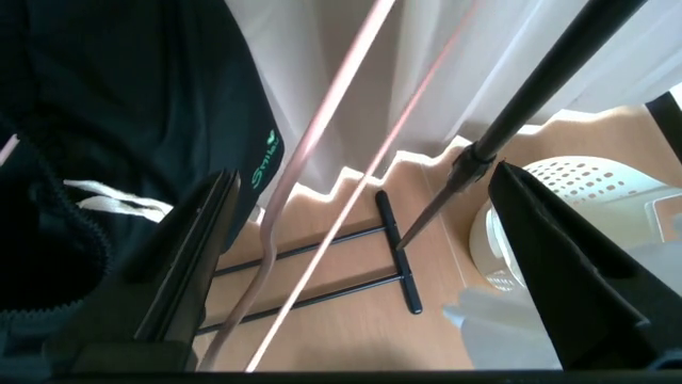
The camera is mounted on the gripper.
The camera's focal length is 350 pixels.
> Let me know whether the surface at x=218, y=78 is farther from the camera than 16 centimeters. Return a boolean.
True
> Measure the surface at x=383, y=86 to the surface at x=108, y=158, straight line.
55.1 centimeters
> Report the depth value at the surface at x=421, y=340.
105.2 centimeters
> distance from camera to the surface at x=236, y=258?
115.8 centimeters
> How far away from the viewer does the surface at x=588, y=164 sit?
90.2 centimeters
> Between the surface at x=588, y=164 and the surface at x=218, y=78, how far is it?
95.7 centimeters
